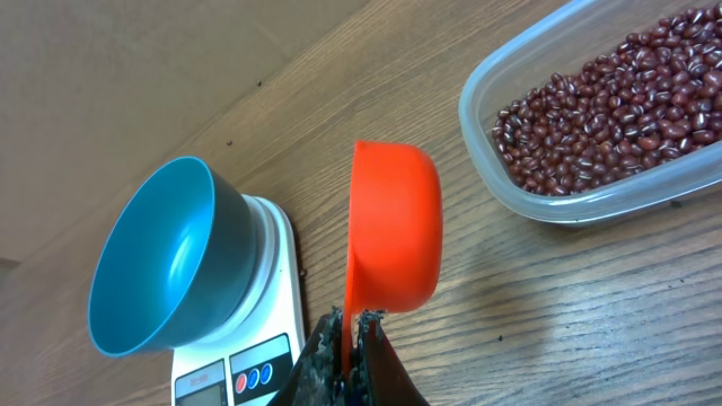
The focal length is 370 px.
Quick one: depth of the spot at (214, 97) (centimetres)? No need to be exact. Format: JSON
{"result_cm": 54}
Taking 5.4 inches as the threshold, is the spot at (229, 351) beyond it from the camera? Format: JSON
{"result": true}
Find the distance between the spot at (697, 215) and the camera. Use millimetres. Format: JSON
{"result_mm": 193}
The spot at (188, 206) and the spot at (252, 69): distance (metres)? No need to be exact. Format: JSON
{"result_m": 0.24}
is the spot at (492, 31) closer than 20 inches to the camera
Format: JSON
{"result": true}
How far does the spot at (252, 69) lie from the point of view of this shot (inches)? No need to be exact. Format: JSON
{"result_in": 20}
